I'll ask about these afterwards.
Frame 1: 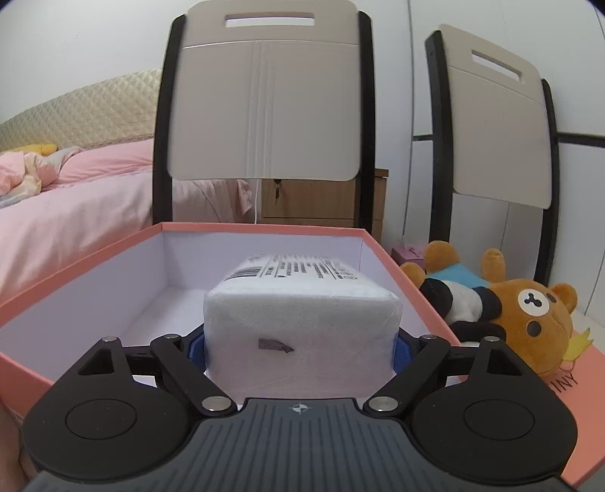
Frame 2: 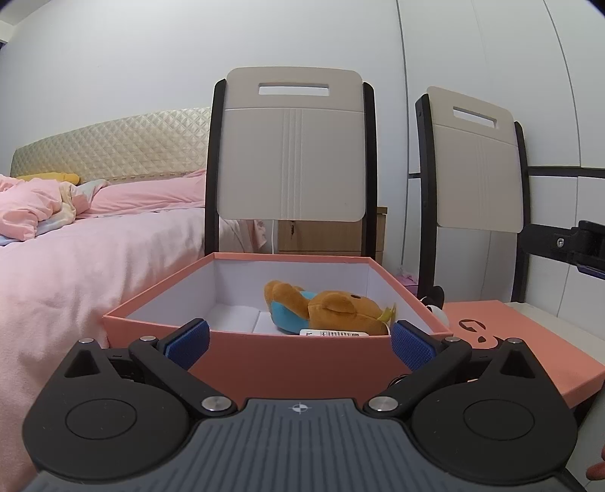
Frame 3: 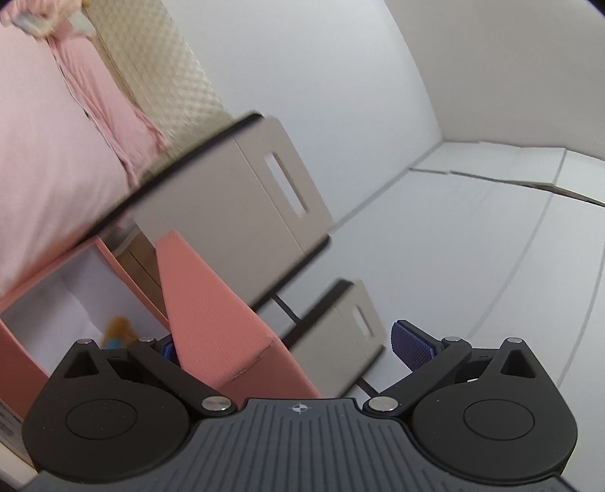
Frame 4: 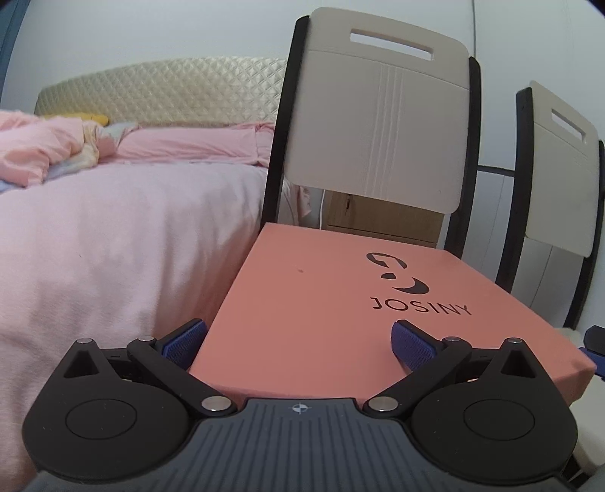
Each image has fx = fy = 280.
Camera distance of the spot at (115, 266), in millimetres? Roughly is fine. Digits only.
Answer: 148
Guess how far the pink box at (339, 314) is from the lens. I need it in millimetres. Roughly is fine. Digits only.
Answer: 171
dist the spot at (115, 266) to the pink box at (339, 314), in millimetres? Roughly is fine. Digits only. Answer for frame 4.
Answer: 143
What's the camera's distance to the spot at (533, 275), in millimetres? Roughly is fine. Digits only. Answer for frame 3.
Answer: 775
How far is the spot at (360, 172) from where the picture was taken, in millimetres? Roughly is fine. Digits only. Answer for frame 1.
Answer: 405
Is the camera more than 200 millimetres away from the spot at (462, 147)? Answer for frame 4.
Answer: yes
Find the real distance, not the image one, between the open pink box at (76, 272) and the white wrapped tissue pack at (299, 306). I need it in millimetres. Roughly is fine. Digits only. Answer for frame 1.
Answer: 241
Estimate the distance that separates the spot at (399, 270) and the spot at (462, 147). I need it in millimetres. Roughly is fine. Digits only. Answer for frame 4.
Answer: 288
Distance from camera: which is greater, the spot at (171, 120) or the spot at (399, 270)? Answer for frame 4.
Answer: spot at (171, 120)
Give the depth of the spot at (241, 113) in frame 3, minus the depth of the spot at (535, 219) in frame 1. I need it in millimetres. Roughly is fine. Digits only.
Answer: 762
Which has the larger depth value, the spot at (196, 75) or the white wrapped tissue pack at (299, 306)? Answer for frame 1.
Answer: spot at (196, 75)
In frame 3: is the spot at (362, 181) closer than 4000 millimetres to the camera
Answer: yes
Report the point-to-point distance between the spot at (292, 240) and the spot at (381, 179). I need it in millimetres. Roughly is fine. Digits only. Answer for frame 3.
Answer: 1417
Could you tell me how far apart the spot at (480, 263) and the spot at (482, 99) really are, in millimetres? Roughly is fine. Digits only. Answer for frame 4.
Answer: 814
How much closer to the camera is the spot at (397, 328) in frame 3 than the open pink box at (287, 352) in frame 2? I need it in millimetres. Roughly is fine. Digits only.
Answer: 73
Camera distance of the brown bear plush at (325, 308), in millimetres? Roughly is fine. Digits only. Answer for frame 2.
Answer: 362
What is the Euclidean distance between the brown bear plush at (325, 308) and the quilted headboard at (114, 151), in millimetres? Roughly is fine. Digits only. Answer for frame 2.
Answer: 1444
